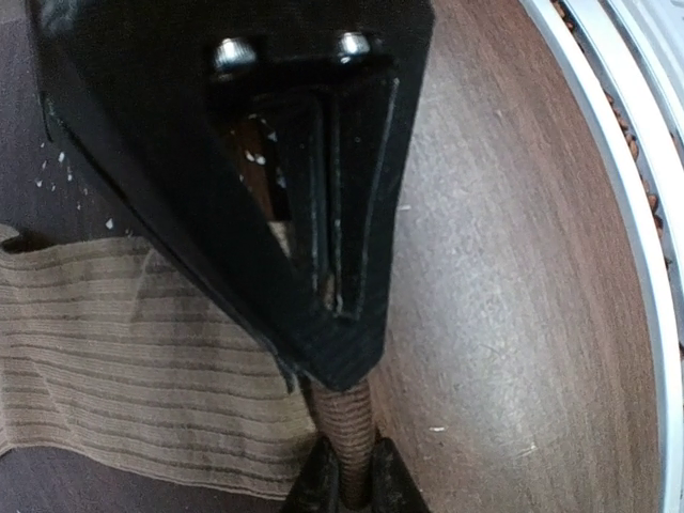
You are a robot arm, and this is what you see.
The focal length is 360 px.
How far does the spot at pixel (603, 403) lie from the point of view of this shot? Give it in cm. The spot at pixel (603, 403) lies at roughly 9.6 centimetres from the camera.
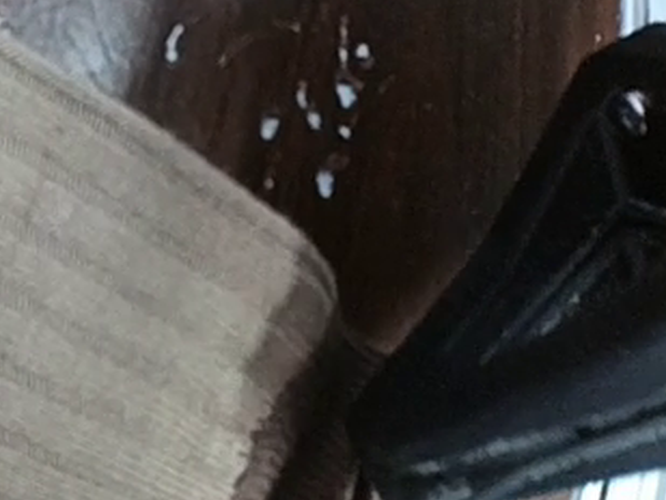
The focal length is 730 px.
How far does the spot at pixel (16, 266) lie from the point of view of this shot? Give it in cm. The spot at pixel (16, 266) lies at roughly 7.2 centimetres from the camera.
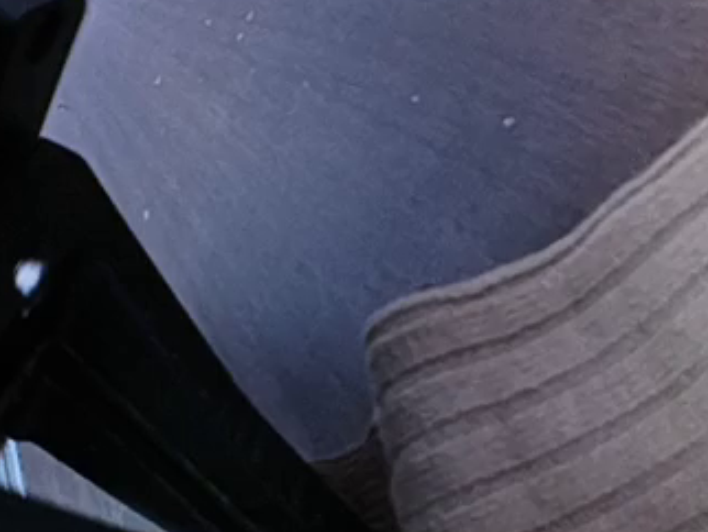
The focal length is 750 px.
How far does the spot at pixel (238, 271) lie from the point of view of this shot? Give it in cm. The spot at pixel (238, 271) lies at roughly 15.2 centimetres from the camera.
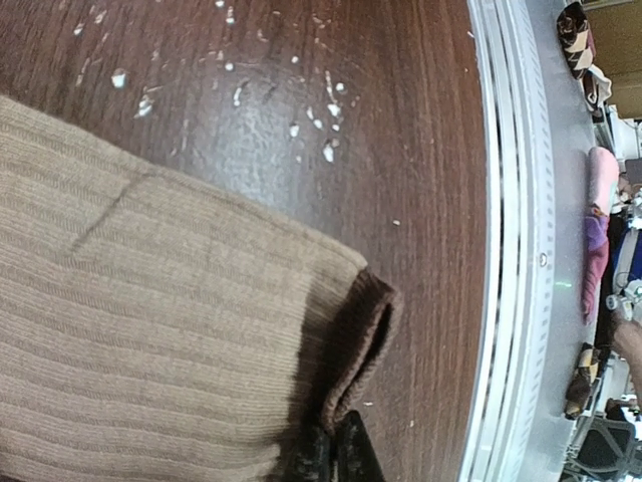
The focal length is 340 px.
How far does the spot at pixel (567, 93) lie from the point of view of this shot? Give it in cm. The spot at pixel (567, 93) lies at roughly 31.9 centimetres from the camera.
